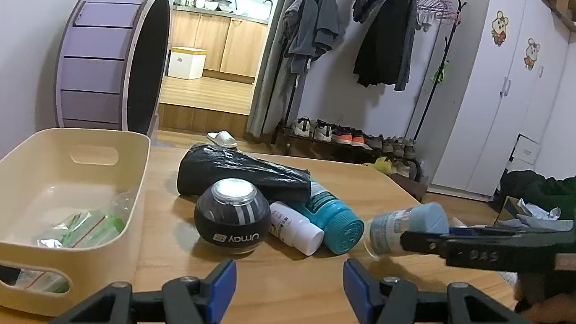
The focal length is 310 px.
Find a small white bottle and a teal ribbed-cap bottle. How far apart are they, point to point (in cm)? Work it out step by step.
Small white bottle: at (297, 227), depth ≈ 29.8 cm
Teal ribbed-cap bottle: at (335, 217), depth ≈ 31.0 cm
Gap across the image ≈ 3.9 cm
Depth gap = 31.0 − 29.8 = 1.2 cm
Straight-line distance = √(gap across the image² + depth gap²) = √(3.9² + 1.2²) = 4.1 cm
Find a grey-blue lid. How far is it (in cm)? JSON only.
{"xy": [408, 227], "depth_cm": 26.6}
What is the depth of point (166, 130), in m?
1.974
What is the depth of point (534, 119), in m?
1.993
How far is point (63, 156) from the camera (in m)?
0.278
